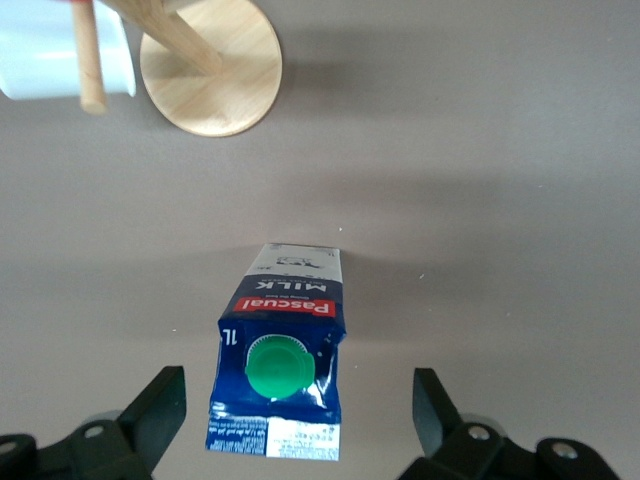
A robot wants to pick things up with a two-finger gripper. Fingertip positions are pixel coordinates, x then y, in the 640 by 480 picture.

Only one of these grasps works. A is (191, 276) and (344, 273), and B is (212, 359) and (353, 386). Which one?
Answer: B

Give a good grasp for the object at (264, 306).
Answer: [[205, 359], [358, 373]]

